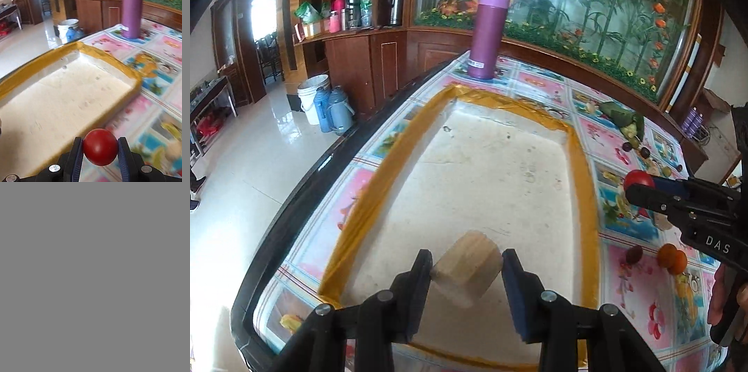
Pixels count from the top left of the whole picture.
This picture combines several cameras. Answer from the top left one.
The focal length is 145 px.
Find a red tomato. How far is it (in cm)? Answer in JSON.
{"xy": [100, 150], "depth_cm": 10.5}
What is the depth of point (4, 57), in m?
2.06
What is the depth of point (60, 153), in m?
0.16
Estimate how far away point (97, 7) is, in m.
1.25
